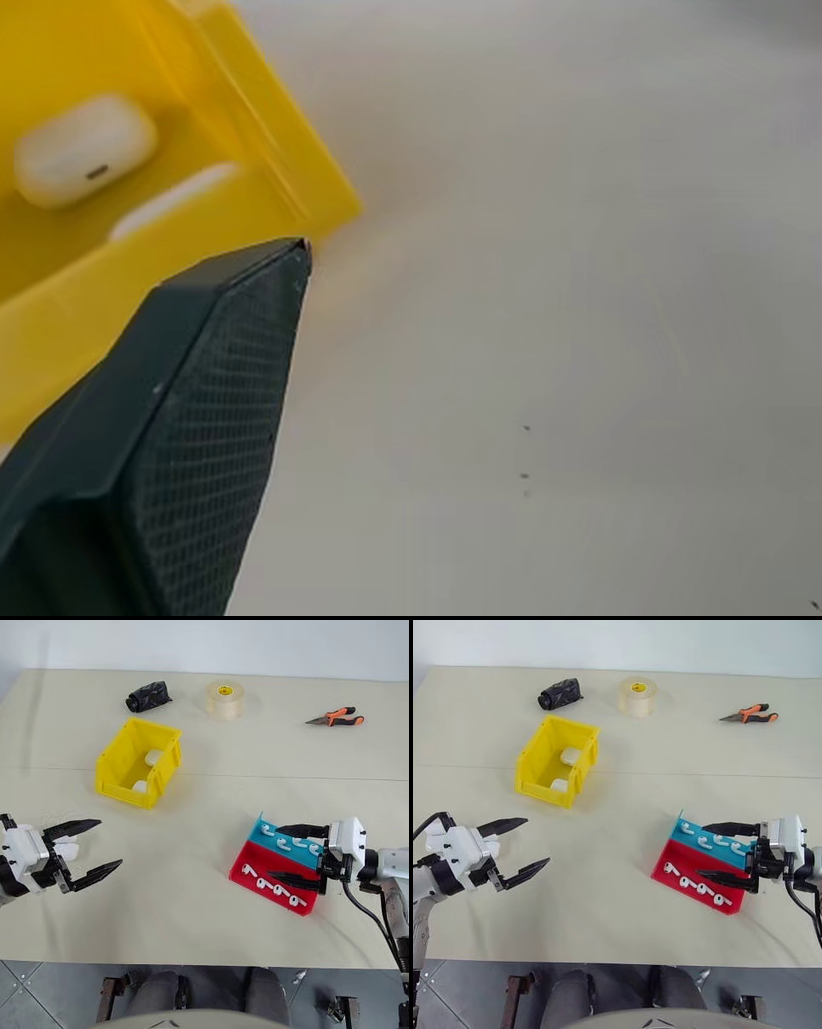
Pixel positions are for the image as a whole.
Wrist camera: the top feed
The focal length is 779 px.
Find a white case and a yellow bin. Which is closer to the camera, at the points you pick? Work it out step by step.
White case: pixel (85, 147), depth ≈ 28.7 cm
Yellow bin: pixel (260, 124), depth ≈ 22.8 cm
Comparison: 22.8 < 28.7
Closer to the camera: yellow bin
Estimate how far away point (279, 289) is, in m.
0.090
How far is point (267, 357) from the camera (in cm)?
8.4
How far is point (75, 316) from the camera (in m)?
0.212
